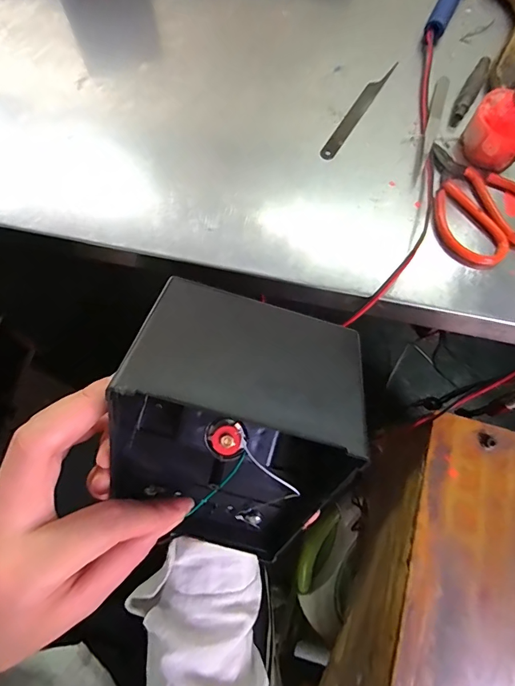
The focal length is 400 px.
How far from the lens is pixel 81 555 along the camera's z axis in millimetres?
174

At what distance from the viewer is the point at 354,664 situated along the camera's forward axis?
408 millimetres

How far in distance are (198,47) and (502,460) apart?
0.737 meters

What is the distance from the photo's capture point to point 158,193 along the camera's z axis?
2.670ft

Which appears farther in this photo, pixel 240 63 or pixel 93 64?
pixel 240 63

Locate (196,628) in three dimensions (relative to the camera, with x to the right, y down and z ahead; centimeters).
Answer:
(-4.2, 19.7, 28.0)

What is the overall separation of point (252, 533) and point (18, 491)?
132 millimetres

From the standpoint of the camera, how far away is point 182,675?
0.272 meters

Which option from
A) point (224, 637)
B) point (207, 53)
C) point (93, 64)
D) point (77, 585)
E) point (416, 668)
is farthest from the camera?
point (207, 53)

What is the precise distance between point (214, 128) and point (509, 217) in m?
0.597

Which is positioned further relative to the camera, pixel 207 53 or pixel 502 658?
pixel 207 53

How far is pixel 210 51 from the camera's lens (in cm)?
67.3

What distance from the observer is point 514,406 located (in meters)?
0.395

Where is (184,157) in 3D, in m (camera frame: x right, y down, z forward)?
(-0.141, -0.357, 0.780)

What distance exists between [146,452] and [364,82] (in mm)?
738

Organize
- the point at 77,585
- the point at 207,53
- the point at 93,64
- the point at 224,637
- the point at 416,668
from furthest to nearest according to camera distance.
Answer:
the point at 207,53 → the point at 93,64 → the point at 416,668 → the point at 224,637 → the point at 77,585

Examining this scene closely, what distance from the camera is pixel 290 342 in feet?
0.986

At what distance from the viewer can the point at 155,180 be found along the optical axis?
0.791m

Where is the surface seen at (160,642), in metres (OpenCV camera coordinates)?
(-0.065, 0.200, 0.270)

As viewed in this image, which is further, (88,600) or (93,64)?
(93,64)

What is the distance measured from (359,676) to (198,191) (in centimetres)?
77.3

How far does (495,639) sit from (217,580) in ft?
0.781

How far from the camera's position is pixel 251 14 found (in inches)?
25.46
